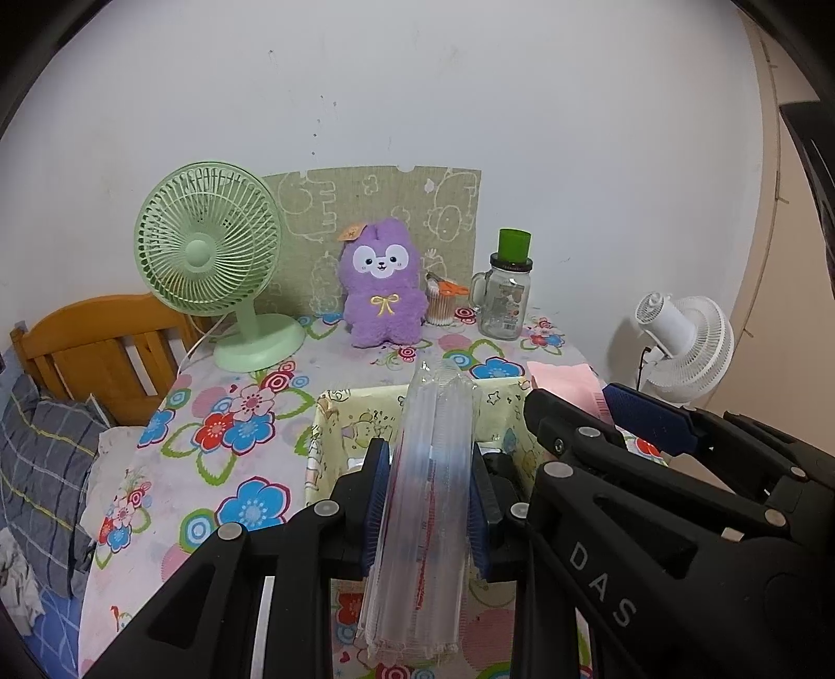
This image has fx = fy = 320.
Should the photographer's focus distance for the green fan at (209,256) be set nearer or farther compared with that for the purple plush toy at (381,290)?

Nearer

With x counting up from the image's left edge, would assigning the green fan at (209,256)'s x to the purple plush toy at (381,290) by mistake give an x that is too large or too small?

Too small

For a vector drawn from the purple plush toy at (381,290) to the green fan at (209,256) in image coordinates, does its horizontal component point right or left?

Left

